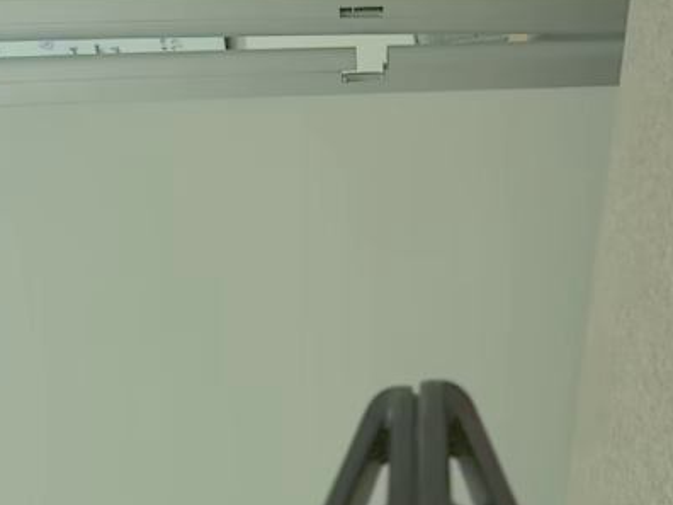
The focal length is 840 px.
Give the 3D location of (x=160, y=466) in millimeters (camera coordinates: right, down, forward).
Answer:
(-136, 166, 643)

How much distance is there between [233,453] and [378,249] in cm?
19.5

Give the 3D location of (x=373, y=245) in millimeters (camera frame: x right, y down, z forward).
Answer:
(26, -4, 600)

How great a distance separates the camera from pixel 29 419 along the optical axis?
0.63m

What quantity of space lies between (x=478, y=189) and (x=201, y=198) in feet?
0.66

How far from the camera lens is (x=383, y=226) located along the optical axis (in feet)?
1.98

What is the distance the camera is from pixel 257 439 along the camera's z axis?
2.109 ft

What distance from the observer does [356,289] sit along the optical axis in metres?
0.60

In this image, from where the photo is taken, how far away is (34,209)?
1.893 ft

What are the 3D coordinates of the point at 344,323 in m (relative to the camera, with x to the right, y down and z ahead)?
(0.005, 0.052, 0.603)

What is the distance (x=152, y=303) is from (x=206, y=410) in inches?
3.69

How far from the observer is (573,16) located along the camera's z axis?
1.926 ft

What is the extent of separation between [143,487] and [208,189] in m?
0.25

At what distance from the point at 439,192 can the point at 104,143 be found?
23.2 centimetres

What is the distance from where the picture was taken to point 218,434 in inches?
25.03

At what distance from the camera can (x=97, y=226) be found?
0.58 m

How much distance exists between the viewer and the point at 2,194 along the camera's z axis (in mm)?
578
